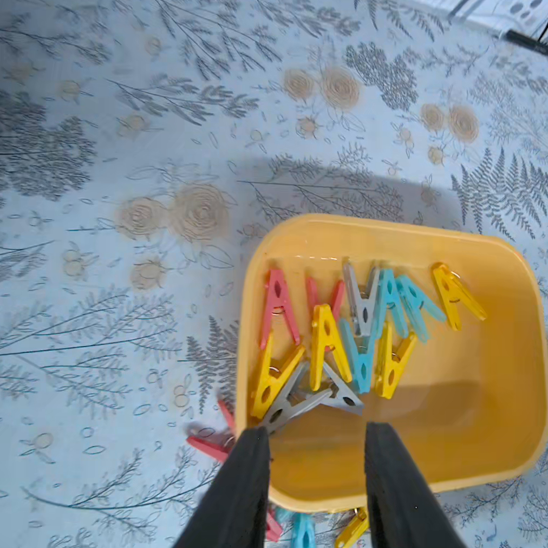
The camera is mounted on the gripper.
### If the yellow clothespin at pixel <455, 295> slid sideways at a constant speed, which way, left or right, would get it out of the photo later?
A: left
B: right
A

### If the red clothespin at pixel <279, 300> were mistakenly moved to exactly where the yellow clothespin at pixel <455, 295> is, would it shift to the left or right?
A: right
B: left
A

